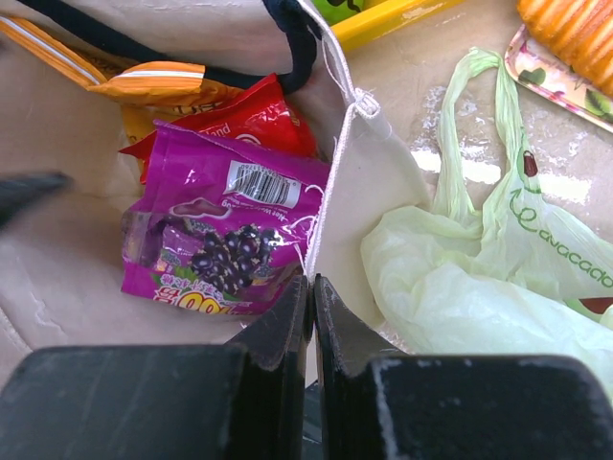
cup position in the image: not in this picture
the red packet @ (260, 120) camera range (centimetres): 26
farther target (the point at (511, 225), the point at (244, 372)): point at (511, 225)
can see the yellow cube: false
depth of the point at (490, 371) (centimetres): 3
